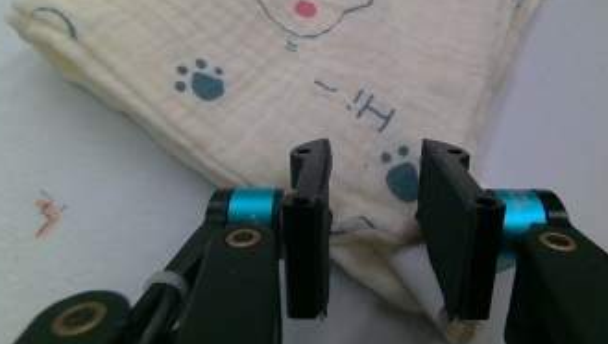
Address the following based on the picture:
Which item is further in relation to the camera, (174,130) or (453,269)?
(174,130)

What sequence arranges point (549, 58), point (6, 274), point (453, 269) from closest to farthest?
1. point (453, 269)
2. point (6, 274)
3. point (549, 58)

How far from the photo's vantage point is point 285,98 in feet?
0.359

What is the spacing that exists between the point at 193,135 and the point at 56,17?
5.2cm

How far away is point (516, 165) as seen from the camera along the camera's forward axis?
120 mm

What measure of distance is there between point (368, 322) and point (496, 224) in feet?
0.144

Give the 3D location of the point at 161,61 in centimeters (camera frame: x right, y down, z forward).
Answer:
(-4.2, -3.3, 12.0)

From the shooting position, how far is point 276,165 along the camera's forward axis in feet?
0.321

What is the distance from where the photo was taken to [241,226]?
0.242ft

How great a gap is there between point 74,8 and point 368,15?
9.5cm

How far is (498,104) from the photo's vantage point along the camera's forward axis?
13.2 cm

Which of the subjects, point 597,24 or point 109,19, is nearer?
point 109,19

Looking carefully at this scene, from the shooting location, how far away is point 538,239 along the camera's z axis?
0.219ft

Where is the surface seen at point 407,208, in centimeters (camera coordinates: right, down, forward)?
(2.5, 0.9, 9.5)

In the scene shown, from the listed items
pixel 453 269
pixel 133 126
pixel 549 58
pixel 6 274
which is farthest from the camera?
pixel 549 58

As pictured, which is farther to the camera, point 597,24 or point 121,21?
point 597,24

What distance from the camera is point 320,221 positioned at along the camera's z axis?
72 mm

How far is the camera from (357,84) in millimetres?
129

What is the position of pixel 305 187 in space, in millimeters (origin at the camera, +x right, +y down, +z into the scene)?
(1, 3, 76)

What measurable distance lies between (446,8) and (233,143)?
10.3cm

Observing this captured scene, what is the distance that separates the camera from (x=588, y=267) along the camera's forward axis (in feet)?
0.197

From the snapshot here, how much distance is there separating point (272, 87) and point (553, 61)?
10.9 cm

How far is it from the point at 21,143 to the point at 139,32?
46mm
